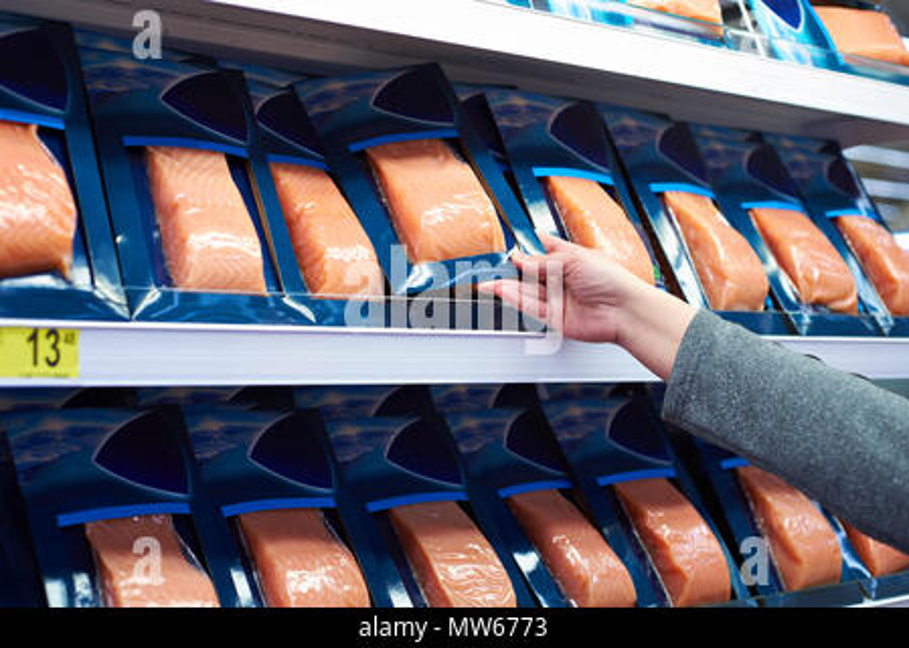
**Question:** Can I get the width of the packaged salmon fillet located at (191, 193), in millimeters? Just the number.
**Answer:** 126

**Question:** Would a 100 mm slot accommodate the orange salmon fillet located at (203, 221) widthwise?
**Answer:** yes

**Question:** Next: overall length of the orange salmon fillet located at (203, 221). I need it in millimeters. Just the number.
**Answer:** 118

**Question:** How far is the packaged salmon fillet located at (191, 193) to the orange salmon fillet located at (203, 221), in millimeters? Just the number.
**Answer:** 32

